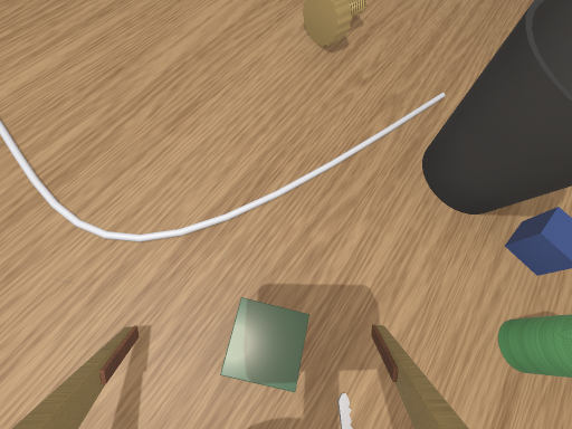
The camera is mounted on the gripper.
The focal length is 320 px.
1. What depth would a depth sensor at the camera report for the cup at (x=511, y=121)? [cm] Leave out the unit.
14.6
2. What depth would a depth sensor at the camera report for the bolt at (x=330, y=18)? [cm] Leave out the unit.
23.0
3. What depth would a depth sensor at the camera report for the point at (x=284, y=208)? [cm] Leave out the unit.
19.6
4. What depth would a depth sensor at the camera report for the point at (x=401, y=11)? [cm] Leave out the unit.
28.8
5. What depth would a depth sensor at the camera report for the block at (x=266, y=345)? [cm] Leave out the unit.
13.5
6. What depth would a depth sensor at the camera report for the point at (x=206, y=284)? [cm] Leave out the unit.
17.1
